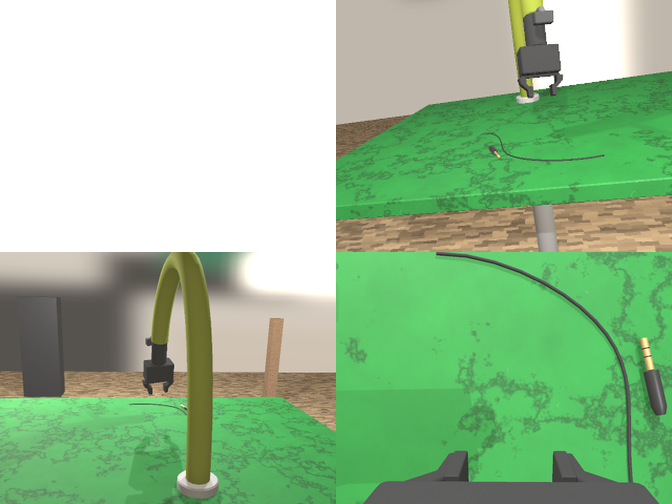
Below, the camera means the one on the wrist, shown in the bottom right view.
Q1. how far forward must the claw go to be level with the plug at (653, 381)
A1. 10.4 cm

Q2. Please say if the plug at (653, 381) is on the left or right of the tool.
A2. right

